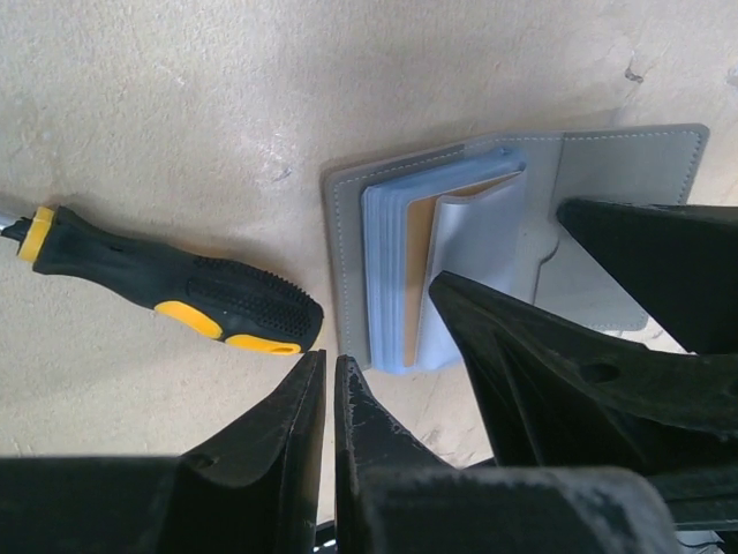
Find the distance between the surface at x=624, y=242 and the camera. Answer in meters. Reply in plain English.
Answer:
The camera is separated from the surface at x=624, y=242 by 0.198 m.
At what distance from the camera does the surface at x=457, y=353 appear in meters? Reply in plain English.
Answer:
In camera coordinates, the surface at x=457, y=353 has a depth of 0.232 m.
Distance from camera: which is greater, the surface at x=307, y=457 or the surface at x=123, y=396? Reply in plain English.
Answer:
Of the two, the surface at x=307, y=457 and the surface at x=123, y=396, the farther is the surface at x=123, y=396.
Need depth of the surface at x=399, y=64 from the camera. Answer in meters. Reply in plain English.
Answer:
As far as I can tell, the surface at x=399, y=64 is 0.171 m from the camera.
Camera-to-surface at x=106, y=339 range in meters? Reply in plain English.
Answer:
Seen from the camera, the surface at x=106, y=339 lies at a depth of 0.182 m.
What's the distance to the surface at x=159, y=189 from the camera position in meters? Reply in plain English.
Answer:
The camera sees the surface at x=159, y=189 at a depth of 0.161 m.
